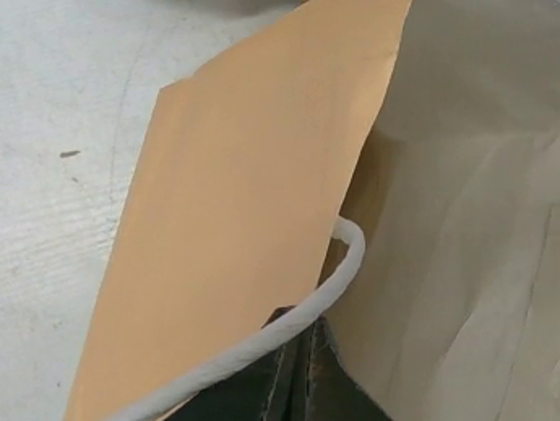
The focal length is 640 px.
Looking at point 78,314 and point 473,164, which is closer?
point 473,164

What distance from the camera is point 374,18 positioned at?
0.505 ft

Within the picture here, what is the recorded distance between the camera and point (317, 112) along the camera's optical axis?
15.9 centimetres

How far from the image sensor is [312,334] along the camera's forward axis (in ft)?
0.41

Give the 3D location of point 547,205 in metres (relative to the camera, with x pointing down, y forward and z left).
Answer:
(-0.002, 0.226, -0.097)

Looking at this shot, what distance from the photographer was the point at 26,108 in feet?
1.38

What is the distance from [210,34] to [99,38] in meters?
0.07

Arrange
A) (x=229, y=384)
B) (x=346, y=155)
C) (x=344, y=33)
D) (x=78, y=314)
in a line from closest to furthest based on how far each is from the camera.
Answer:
(x=229, y=384)
(x=346, y=155)
(x=344, y=33)
(x=78, y=314)

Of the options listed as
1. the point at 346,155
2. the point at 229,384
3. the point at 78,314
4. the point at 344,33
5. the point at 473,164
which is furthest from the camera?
the point at 78,314

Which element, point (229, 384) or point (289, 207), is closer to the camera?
point (229, 384)

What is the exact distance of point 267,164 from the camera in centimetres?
17.1

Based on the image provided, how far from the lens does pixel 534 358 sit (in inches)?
8.70

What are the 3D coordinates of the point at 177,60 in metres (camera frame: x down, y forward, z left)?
(-0.097, 0.428, 0.066)

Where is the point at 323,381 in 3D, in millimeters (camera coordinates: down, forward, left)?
(26, 97, -7)

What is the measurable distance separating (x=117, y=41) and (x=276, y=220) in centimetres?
31.0

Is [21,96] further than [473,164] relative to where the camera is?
Yes

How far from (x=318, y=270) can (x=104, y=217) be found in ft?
1.02

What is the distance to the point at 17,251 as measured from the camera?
41.6 cm

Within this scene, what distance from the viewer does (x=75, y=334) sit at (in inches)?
16.34

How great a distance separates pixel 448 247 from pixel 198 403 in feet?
0.62

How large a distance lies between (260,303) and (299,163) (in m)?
0.04

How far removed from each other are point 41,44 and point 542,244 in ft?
1.11

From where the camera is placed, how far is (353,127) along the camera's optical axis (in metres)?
0.14
